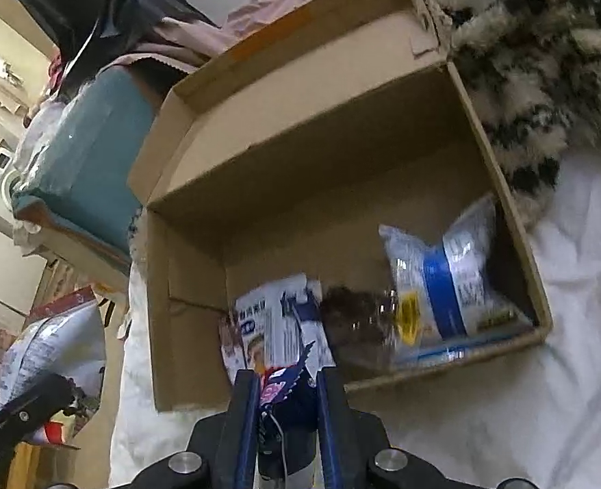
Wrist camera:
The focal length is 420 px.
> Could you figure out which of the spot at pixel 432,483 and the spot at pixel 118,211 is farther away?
spot at pixel 118,211
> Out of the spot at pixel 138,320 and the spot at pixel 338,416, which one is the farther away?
spot at pixel 138,320
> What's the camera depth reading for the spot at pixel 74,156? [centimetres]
62.1
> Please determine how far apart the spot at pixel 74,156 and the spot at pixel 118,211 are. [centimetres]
12.4
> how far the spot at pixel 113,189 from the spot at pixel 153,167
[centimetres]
34.3
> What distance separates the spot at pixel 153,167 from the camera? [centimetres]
39.2
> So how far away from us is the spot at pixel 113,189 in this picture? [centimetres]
68.2
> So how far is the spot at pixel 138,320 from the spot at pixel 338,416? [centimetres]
53.2
